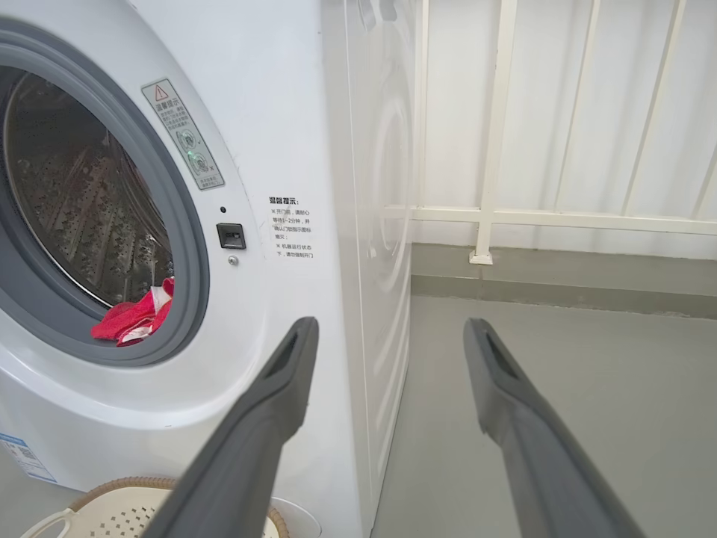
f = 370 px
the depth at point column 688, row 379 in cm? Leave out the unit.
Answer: 75.7
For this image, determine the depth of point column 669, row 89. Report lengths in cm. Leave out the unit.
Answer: 98.2
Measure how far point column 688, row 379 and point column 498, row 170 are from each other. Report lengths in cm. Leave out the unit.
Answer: 76.2
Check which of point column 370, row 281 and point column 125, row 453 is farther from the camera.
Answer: point column 125, row 453
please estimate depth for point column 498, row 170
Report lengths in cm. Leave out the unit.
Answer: 116.7
